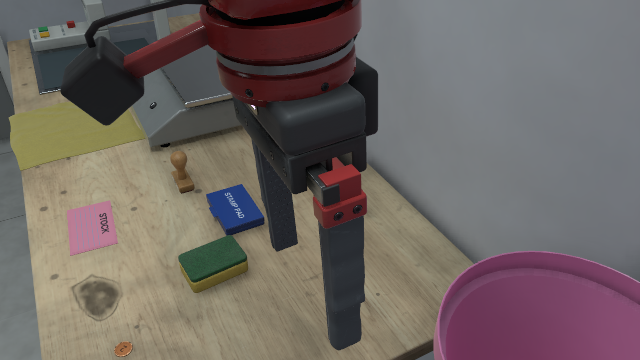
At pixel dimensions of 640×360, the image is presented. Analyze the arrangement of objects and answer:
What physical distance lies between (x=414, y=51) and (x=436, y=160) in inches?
7.31

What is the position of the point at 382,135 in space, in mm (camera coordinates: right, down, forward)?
(123, -88, 1000)

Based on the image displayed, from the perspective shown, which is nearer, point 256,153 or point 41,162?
point 256,153

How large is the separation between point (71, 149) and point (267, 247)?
21.21 inches

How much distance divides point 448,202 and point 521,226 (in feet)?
0.519

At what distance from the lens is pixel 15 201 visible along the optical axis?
237.4cm

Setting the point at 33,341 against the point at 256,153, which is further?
the point at 33,341

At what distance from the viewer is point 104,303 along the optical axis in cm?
76.8

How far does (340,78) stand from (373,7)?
0.743 meters

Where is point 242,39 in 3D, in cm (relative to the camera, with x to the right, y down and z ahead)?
(-3.0, -5.4, 19.7)

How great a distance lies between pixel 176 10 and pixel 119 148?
4.511 feet

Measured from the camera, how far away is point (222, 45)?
20.4cm

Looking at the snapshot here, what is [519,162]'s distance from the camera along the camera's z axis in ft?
2.293

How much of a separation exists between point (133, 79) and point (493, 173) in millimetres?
638

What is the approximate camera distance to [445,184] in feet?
2.828

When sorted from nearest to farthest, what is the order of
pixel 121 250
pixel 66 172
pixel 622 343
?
1. pixel 622 343
2. pixel 121 250
3. pixel 66 172

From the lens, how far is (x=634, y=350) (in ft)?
1.816

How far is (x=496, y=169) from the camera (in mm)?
743

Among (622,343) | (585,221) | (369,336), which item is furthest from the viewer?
(369,336)

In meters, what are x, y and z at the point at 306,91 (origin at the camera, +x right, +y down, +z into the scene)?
(-0.006, -0.037, 0.212)

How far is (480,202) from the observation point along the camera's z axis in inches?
31.27

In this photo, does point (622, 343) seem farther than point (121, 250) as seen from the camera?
No

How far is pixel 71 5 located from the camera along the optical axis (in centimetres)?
260.9
